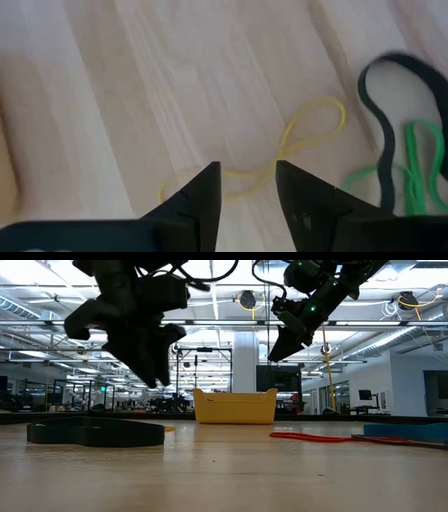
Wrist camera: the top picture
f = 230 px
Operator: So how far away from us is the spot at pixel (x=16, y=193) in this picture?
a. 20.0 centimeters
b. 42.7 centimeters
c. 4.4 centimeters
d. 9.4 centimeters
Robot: a
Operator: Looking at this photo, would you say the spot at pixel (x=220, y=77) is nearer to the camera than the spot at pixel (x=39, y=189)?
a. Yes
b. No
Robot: a
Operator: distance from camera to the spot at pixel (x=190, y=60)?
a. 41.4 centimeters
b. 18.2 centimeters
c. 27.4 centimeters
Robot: b
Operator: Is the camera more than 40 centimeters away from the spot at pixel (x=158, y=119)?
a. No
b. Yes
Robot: a
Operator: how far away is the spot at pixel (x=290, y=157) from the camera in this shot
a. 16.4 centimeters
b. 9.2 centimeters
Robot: a
